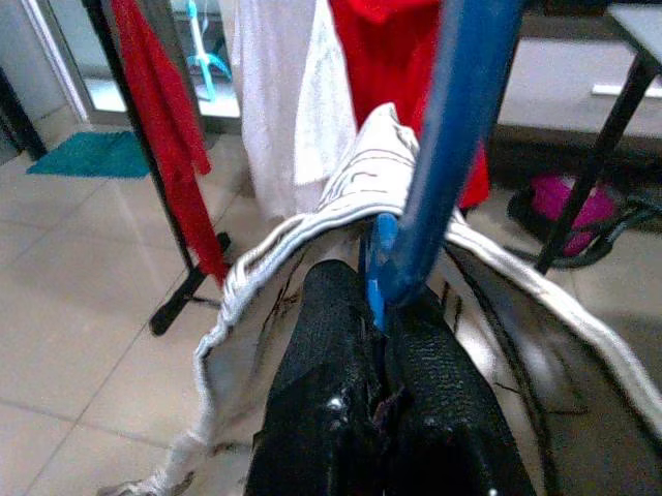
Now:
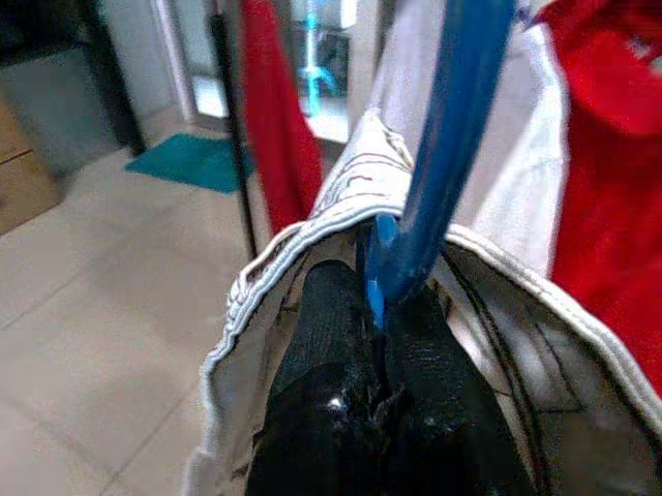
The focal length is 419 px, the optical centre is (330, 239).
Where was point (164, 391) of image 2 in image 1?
[103, 354]
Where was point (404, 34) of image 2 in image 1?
out of view
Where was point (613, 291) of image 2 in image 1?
hidden
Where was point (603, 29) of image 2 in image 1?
out of view
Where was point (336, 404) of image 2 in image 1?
on the gripper
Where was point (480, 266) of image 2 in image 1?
on the gripper
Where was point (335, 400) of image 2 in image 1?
on the gripper
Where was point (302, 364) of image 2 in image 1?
on the gripper
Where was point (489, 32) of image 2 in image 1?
on the gripper
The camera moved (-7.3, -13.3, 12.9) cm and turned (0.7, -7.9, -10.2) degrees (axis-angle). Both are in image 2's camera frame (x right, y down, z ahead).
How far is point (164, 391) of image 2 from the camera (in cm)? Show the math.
In image 1: (103, 354)
Lens distortion: small
Without the rotation = (103, 354) rotated by (-0.7, 7.9, 10.2) degrees = (156, 317)
Disparity in y = 317 − 391 = -74 px
Pixels from centre = 317 − 239 = 78 px
Depth = (focal length × move down − pixels from centre × move ahead) ÷ disparity = (419 × (-13.3) − 78 × 12.9) ÷ (-74) = (-5572.7 − 1006.2) ÷ (-74) = -6578.9 ÷ (-74) = 88.9 cm
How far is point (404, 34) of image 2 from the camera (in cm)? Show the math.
In image 1: out of view, so can't triangulate
Estimated depth ≈ 50.6 cm
